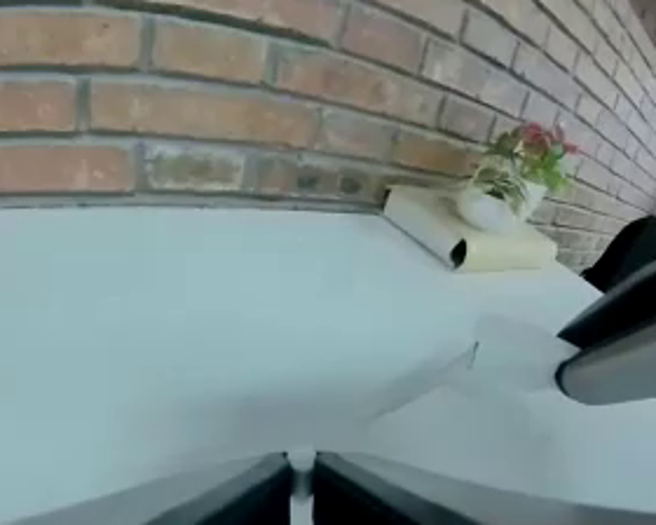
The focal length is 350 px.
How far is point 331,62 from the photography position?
1.165ft

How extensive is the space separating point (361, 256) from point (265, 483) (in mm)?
291

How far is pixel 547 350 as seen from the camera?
18.0 cm

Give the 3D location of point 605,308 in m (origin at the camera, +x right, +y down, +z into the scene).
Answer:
(0.169, 0.025, 0.188)

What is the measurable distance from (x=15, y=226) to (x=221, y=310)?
213 millimetres

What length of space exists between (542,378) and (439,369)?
80 mm

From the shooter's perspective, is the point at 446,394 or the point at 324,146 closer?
the point at 446,394

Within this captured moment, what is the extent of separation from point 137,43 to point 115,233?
172 mm

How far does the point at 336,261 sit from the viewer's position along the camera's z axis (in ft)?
1.122

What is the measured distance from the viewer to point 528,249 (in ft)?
1.460

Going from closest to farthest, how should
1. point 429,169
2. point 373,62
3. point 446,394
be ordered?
point 446,394 → point 373,62 → point 429,169

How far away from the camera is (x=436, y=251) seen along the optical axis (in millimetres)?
410

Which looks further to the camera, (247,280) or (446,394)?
(247,280)

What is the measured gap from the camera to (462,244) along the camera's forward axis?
1.290 feet

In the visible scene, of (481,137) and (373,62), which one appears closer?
(373,62)

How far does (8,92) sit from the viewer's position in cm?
22.0

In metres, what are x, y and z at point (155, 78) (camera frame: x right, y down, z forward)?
(-0.154, -0.172, 0.283)

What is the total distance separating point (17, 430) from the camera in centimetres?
11.5

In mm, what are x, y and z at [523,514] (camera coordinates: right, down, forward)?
(43, 53, 61)

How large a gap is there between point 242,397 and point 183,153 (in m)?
0.260

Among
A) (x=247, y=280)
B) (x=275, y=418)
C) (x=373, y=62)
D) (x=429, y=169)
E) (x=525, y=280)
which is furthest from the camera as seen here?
(x=429, y=169)

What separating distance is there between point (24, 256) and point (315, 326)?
0.232m

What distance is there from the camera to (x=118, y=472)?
0.120 m
